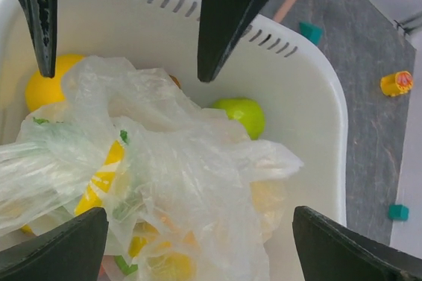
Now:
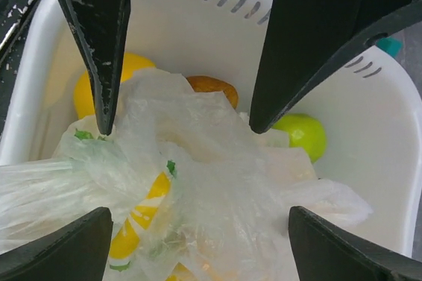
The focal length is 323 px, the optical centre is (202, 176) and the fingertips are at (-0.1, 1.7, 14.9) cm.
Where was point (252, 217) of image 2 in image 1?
[200, 172]
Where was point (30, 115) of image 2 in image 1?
out of view
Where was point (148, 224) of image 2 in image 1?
[108, 187]
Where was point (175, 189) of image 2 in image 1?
[129, 154]
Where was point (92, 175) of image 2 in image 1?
[54, 152]
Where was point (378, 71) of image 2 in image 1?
[295, 50]
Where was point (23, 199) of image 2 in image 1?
out of view
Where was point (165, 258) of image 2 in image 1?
[127, 214]
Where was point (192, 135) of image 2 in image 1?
[141, 108]
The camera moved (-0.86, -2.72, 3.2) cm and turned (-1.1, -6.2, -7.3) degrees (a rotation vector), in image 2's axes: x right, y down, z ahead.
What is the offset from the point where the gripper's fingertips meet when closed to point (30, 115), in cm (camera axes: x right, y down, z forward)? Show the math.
Match in image 1: out of view, so can't triangulate
Estimated depth ≈ 17.6 cm
Right of the camera = (x - centre x) * depth / focal length = (30 - 202) * 17.6 / 323 = -9.4 cm
Down from the camera = (y - centre y) * depth / focal length = (115 - 176) * 17.6 / 323 = -3.3 cm
Offset = (right, down, depth) - fingertips = (-9.4, -3.3, 17.6) - (-0.1, 1.7, 14.9) = (-9.3, -5.0, 2.7) cm
Would the fingertips close on that exact spot? no
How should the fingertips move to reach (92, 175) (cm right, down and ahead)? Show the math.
Match in image 1: (54, 152)
Lens distortion: small
With the camera's turn undone = (54, 152) rotated by (1.1, 6.2, 7.3) degrees = (98, 131)
Disparity in y = 131 - 175 = -44 px
Pixels from centre = 131 - 176 = -45 px
Depth = (focal length * move down - pixels from centre * move ahead) / disparity = (323 * (-2.72) - (-45) * 3.2) / (-44) = (-878.56 - (-144)) / (-44) = -734.56 / (-44) = 16.7 cm
Right of the camera = (x - centre x) * depth / focal length = (92 - 202) * 16.7 / 323 = -5.7 cm
Down from the camera = (y - centre y) * depth / focal length = (175 - 176) * 16.7 / 323 = -0.1 cm
Offset = (right, down, depth) - fingertips = (-5.7, -0.1, 16.7) - (-0.1, 1.7, 14.9) = (-5.6, -1.8, 1.8) cm
Would the fingertips close on that exact spot? no
